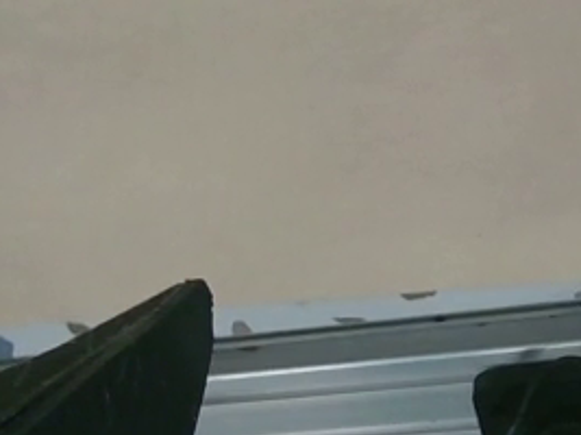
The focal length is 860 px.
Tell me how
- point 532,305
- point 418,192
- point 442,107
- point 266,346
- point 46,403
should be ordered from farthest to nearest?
point 266,346 > point 532,305 > point 418,192 > point 442,107 > point 46,403

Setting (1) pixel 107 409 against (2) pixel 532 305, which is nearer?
(1) pixel 107 409

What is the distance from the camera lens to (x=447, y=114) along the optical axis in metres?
0.287

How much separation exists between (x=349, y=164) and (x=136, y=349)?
0.195 metres

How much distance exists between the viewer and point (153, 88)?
30.7 cm

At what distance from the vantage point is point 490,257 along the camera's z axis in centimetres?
31.8

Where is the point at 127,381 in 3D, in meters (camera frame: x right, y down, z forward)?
(-0.021, 0.021, 0.118)

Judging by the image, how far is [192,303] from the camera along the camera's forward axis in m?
0.143

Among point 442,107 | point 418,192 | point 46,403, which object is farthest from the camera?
point 418,192

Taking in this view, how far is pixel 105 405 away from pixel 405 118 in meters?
0.199

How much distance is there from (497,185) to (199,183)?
0.109 metres

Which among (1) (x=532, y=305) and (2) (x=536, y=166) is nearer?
(2) (x=536, y=166)

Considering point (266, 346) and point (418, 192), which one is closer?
point (418, 192)

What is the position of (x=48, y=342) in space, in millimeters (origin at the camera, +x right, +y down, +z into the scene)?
(-101, 54, 396)

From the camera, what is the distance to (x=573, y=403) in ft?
1.134

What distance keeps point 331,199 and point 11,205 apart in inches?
4.89

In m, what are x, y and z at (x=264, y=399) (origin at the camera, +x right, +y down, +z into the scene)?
(-0.010, 0.080, 0.390)

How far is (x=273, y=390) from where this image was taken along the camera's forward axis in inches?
15.21

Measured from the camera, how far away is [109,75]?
30.8cm

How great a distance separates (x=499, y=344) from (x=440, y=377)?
32mm

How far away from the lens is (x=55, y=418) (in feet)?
0.323

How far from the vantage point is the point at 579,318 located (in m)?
0.328

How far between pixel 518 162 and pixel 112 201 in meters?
0.153
